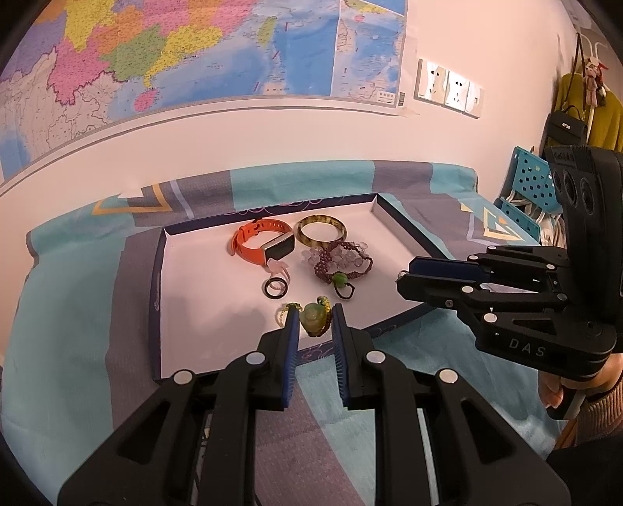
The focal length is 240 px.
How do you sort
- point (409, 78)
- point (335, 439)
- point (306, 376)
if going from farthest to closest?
1. point (409, 78)
2. point (306, 376)
3. point (335, 439)

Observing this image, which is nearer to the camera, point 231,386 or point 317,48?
point 231,386

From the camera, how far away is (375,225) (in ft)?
1.074

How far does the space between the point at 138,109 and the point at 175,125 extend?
0.065 meters

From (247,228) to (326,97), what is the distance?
0.239m

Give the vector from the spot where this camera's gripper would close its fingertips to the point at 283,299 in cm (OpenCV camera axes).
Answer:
(-2.8, 1.1, 9.0)

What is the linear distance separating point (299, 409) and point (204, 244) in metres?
0.210

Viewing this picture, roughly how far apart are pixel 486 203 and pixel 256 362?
58.8cm

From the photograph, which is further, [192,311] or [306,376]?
[192,311]

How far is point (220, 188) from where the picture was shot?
330mm

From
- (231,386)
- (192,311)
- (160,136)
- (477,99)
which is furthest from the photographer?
(477,99)

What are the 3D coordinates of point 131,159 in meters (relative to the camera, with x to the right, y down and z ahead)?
(-0.268, -0.135, 0.256)

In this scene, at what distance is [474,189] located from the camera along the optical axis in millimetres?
544

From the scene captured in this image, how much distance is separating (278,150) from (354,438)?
374 mm

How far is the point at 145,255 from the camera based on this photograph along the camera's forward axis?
0.791ft

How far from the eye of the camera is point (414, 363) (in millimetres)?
179

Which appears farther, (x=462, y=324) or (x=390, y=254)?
(x=390, y=254)

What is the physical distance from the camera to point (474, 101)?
15.80 inches

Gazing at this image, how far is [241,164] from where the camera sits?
1.114ft

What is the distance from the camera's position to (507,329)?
0.076 metres

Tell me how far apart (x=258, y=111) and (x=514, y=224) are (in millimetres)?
551

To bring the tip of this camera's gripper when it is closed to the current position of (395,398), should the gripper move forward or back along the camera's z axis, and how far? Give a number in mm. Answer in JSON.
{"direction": "back", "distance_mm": 73}

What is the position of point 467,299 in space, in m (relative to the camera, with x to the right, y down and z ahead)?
(0.083, 0.026, 0.108)

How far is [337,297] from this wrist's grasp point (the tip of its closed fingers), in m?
0.101

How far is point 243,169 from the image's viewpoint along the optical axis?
34.0cm

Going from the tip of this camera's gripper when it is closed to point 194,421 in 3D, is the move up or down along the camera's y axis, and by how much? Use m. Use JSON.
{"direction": "down", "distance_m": 0.019}

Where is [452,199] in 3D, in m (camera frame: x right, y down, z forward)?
(0.287, -0.106, 0.428)
